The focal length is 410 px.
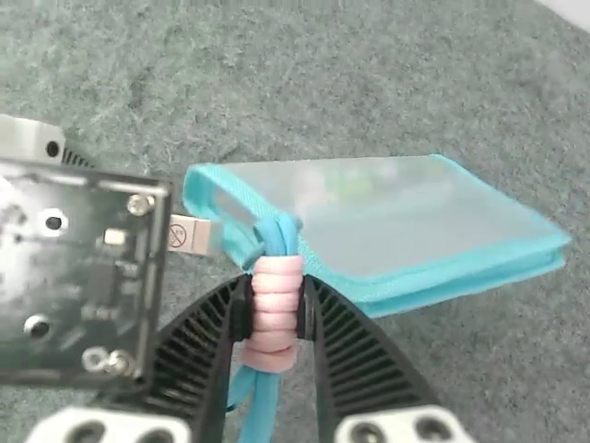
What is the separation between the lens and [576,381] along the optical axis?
1.076 ft

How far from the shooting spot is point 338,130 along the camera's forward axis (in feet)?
1.115

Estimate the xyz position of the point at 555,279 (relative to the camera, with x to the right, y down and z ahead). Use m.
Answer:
(0.208, 0.047, 0.346)

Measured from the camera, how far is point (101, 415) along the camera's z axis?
0.073 m

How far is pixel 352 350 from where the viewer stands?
0.099 m

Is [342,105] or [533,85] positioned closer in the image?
[342,105]

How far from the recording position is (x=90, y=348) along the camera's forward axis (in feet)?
0.237

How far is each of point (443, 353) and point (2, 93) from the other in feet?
1.225

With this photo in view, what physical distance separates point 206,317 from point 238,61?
0.278m

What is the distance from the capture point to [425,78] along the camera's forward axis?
0.368m

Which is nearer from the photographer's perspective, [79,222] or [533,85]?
[79,222]

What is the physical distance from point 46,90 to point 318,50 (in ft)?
0.696

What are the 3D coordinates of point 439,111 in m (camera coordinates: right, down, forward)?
(0.117, -0.096, 0.363)

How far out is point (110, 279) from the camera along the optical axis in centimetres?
7.4

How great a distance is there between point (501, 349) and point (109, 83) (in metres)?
0.360

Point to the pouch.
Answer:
(406,221)

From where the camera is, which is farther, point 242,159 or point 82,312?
point 242,159

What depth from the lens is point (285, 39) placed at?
0.350m
